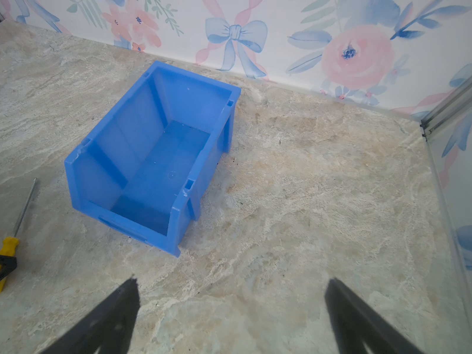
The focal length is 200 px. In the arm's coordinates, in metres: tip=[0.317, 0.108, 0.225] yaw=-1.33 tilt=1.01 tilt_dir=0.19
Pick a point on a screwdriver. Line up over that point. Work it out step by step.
Screwdriver: at (6, 245)
Spot straight below the gripper: (227, 300)
Gap right in the image: about -0.317 m
Gap up in the image: about 0.061 m
Image right, in the arm's axes = (cos(yaw), sin(yaw)) = (cos(-1.33), sin(-1.33)) = (0.238, -0.971)
Image up, in the arm's axes = (-sin(yaw), cos(yaw)) = (0.971, 0.238)
Move = gap right * image right + gap up * image up = -0.317 * (0.238, -0.971) + 0.061 * (0.971, 0.238) = (-0.016, 0.322) m
Target = tip + move = (0.317, 0.108) + (-0.016, 0.322) = (0.301, 0.430) m
Distance to move = sqrt((-0.016)^2 + 0.322^2) = 0.322 m
Already lined up (within 0.02 m)? 0.322 >= 0.02, so no
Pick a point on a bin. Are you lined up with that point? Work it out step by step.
Bin: at (155, 153)
Spot straight below the gripper: (227, 300)
Gap right in the image: about -0.145 m
Gap up in the image: about 0.224 m
Image right, in the arm's axes = (cos(yaw), sin(yaw)) = (cos(-1.33), sin(-1.33)) = (0.238, -0.971)
Image up, in the arm's axes = (-sin(yaw), cos(yaw)) = (0.971, 0.238)
Move = gap right * image right + gap up * image up = -0.145 * (0.238, -0.971) + 0.224 * (0.971, 0.238) = (0.183, 0.194) m
Target = tip + move = (0.317, 0.108) + (0.183, 0.194) = (0.500, 0.302) m
Distance to move = sqrt(0.183^2 + 0.194^2) = 0.267 m
Lined up (within 0.02 m)? 0.267 >= 0.02, so no
